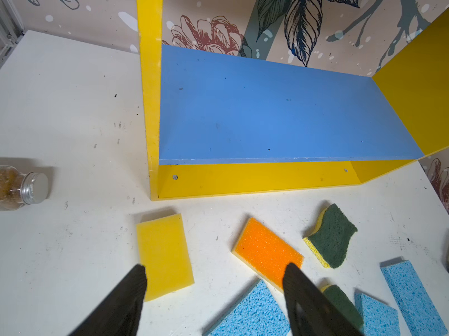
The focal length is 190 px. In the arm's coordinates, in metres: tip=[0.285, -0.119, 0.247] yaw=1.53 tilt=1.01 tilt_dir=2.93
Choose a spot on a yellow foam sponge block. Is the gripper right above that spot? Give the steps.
Yellow foam sponge block: at (165, 259)
Where the gripper would land: (172, 277)
Gap right in the picture ≈ -0.013 m
Gap up in the picture ≈ 0.021 m
Picture right, in the arm's axes = (cos(yaw), sin(yaw)) = (cos(1.53), sin(1.53)) = (0.041, 0.999)
Picture up, in the arm's axes = (-sin(yaw), cos(yaw)) = (-0.999, 0.041)
Move = gap right × picture right + gap up × picture up = -0.013 × (0.041, 0.999) + 0.021 × (-0.999, 0.041) = (-0.022, -0.012) m
Goal = tip + move = (0.285, -0.119) + (-0.022, -0.012) = (0.263, -0.131) m
Distance to move = √((-0.022)² + (-0.012)²) = 0.025 m
Lined up (within 0.02 m)? 0.025 ≥ 0.02, so no
